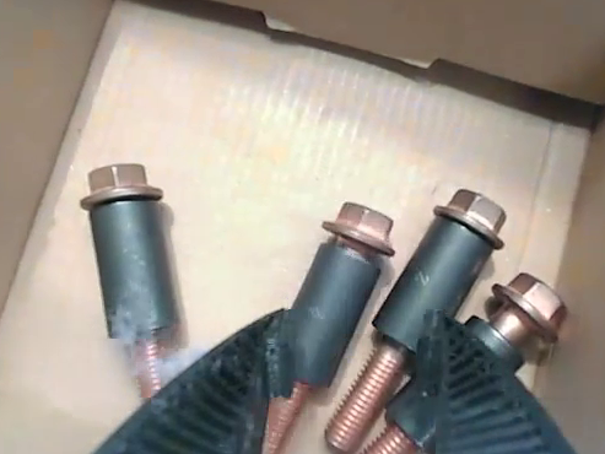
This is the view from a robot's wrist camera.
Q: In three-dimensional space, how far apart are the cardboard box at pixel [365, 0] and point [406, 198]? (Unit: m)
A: approximately 0.055 metres
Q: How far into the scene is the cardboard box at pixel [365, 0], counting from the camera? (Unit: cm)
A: approximately 14.6 centimetres
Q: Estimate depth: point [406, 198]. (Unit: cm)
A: approximately 15.8 centimetres
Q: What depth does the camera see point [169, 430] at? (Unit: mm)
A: approximately 88 millimetres
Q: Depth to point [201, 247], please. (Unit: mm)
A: approximately 161 millimetres
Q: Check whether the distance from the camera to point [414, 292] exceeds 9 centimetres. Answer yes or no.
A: yes
